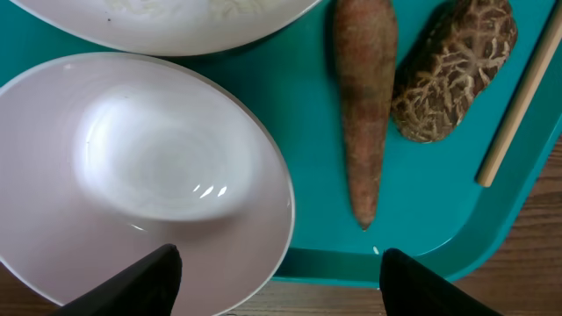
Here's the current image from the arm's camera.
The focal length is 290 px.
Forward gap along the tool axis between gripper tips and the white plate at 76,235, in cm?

3.4cm

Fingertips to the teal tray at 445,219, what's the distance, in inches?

5.3in

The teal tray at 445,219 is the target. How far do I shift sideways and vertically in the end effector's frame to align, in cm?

10.4cm to the right / 4.1cm down

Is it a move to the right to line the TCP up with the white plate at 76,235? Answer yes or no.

no

